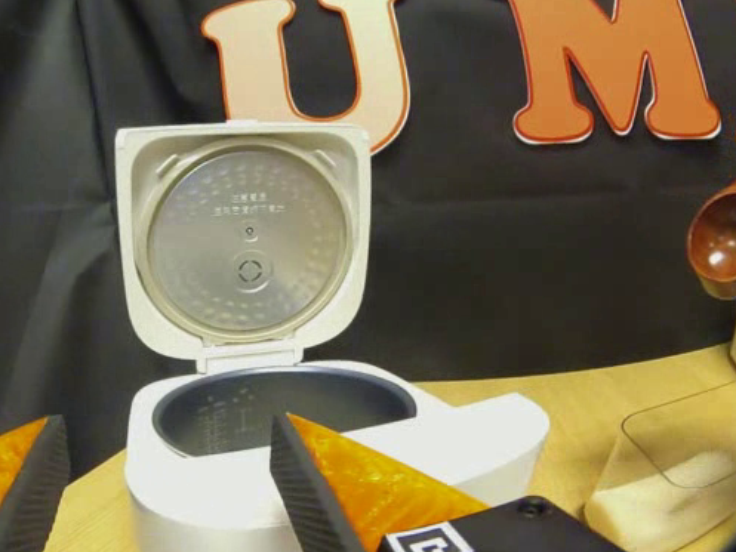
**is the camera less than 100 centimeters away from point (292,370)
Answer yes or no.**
yes

